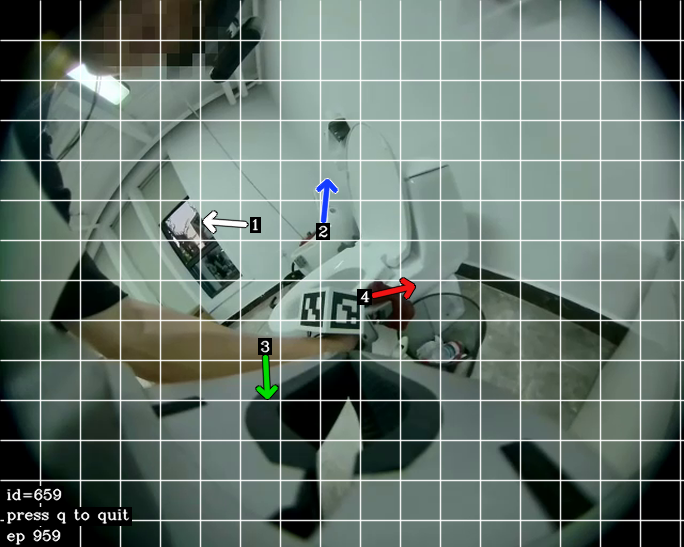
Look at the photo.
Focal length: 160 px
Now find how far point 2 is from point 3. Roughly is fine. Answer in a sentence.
The actual distance between point 3 and point 2 is close to 1.99 meters.
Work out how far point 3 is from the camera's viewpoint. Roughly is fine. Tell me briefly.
Looking through the camera, point 3 is about 0.04 meters away.
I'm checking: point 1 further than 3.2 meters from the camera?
No.
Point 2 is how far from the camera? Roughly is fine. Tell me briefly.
Point 2 appears at a camera distance of 1.69 meters.
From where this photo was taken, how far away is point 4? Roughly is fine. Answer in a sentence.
The distance between the camera and point 4 comes out to 0.43 meters.
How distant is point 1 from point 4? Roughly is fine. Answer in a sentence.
The segment joining point 4 and point 1 has a length of 2.47 meters.
